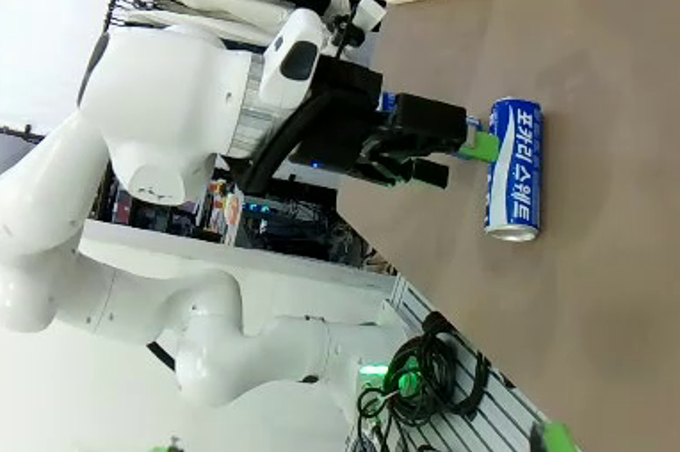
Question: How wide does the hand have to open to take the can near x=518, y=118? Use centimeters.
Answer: I'd say 4.7 centimeters.

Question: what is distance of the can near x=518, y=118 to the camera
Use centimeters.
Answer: 59.5 centimeters.

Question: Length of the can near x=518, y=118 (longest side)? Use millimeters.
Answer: I'd put the can near x=518, y=118 at 135 millimeters.

